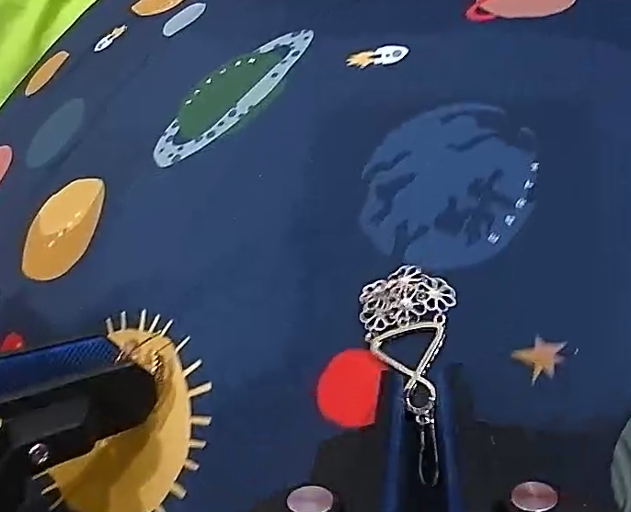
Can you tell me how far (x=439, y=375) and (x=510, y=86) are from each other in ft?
0.291

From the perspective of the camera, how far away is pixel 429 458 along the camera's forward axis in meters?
0.120

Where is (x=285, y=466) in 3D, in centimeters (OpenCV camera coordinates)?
(-0.9, 5.1, 13.3)

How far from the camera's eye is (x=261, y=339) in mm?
153

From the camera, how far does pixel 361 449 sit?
0.095 m

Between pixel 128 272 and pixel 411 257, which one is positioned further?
pixel 128 272

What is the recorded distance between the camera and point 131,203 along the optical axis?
20.5cm

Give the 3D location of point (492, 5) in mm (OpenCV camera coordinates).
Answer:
(58, -87, 177)

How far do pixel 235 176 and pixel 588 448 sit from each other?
5.31 inches

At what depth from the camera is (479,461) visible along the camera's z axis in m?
0.086

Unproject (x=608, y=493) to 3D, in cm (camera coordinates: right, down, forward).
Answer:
(5.8, 5.0, 9.9)

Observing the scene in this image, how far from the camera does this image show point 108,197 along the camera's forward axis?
0.699 ft

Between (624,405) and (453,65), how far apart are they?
0.116 m

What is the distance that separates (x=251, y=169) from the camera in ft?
0.609

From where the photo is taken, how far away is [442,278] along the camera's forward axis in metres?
0.139

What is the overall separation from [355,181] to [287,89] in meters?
0.055

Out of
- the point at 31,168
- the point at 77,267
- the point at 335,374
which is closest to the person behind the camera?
the point at 335,374

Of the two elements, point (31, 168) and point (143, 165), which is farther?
point (31, 168)

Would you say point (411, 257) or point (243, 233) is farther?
point (243, 233)

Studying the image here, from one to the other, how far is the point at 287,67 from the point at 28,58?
28.5 cm

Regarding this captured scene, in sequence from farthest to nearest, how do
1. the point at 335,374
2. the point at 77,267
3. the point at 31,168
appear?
the point at 31,168, the point at 77,267, the point at 335,374

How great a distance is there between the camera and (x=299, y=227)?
6.51 inches

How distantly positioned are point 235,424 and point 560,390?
3.21 inches
